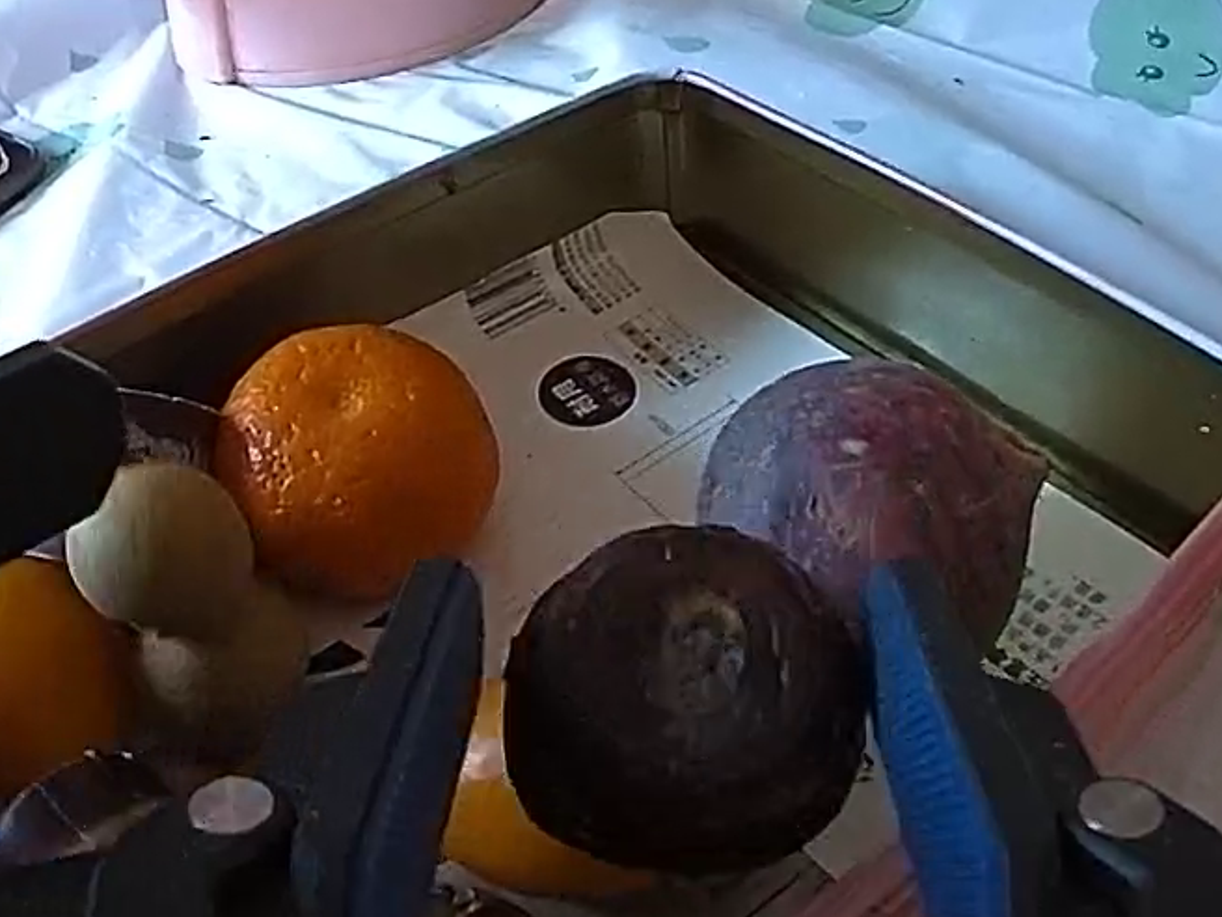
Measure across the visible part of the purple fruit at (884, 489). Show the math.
Physical span ≈ 4.6 cm
Edges: (743, 402), (1025, 576)
Span in pixels = √((1025 - 743)² + (576 - 402)²) = 331 px
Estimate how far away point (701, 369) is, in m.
0.229
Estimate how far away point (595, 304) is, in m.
0.243
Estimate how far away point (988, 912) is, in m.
0.070
